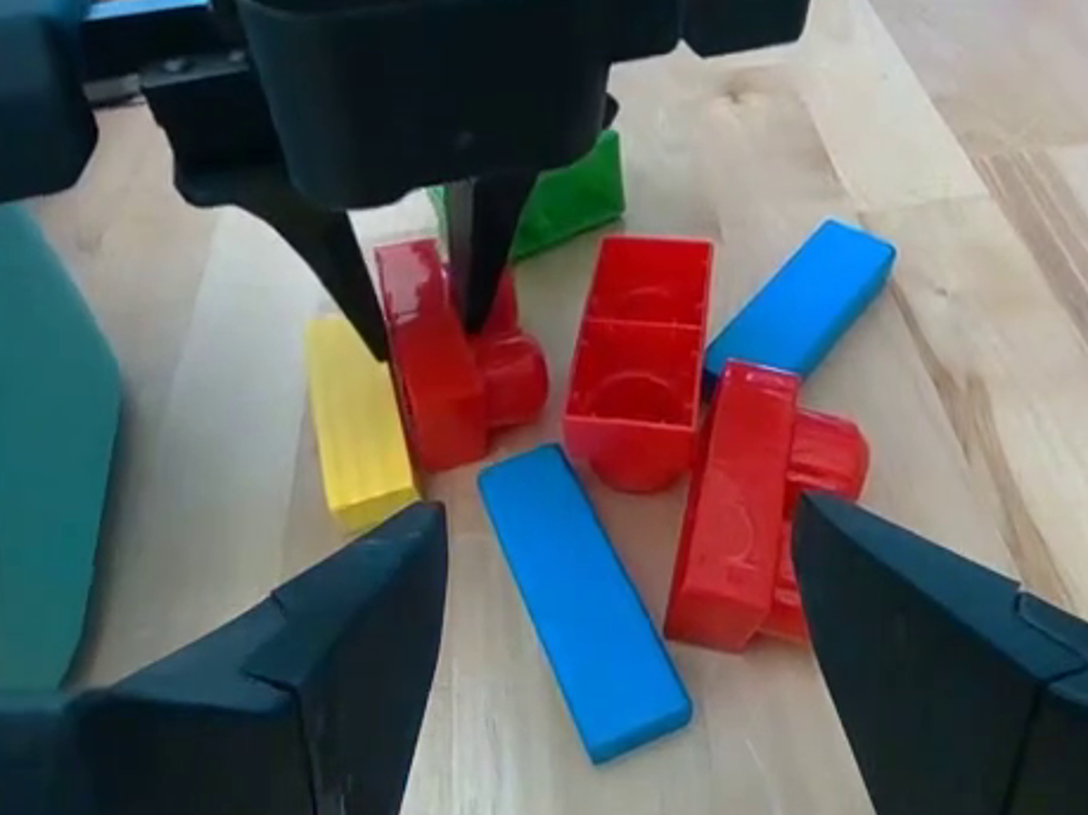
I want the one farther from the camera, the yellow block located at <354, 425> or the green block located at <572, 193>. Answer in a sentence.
Out of the yellow block located at <354, 425> and the green block located at <572, 193>, the one further from the camera is the green block.

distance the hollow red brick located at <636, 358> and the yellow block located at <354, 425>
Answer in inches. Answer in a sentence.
The real-world distance between the hollow red brick located at <636, 358> and the yellow block located at <354, 425> is approximately 3.2 in.

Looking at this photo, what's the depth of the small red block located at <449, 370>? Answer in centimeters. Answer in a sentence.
The depth of the small red block located at <449, 370> is 20.4 cm.

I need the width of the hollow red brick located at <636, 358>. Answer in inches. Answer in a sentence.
To fit around the hollow red brick located at <636, 358>, the fingers should spread 1.2 in.

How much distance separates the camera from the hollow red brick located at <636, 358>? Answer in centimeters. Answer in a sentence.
Measured from the camera, the hollow red brick located at <636, 358> is 19.5 cm away.

